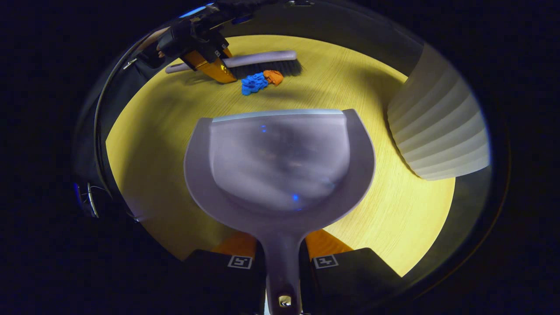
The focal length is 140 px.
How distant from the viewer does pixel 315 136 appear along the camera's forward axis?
15.1 cm

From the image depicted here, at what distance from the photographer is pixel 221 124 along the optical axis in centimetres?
15.8

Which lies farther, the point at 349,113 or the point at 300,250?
the point at 349,113

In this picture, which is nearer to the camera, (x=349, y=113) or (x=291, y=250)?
(x=291, y=250)

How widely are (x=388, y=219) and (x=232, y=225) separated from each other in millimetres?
175

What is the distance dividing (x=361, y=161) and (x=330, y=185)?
44 mm

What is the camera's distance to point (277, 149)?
0.500 feet

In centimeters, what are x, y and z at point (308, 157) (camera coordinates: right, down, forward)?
(2.9, -0.4, 14.8)

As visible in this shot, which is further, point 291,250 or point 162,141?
point 162,141

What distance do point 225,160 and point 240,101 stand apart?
0.358 feet

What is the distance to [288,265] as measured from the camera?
2.78 inches

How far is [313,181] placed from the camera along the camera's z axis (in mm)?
142

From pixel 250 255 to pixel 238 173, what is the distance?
9.9cm

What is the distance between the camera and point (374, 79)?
0.19m

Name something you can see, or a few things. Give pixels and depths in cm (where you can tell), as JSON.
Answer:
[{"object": "white ribbed garbage bin", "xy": [437, 131]}, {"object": "dustpan", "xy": [280, 162], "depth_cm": 14.9}]

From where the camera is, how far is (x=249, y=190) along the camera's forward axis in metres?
0.14

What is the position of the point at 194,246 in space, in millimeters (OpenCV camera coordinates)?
(-119, 133, 132)

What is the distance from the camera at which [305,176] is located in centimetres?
14.4
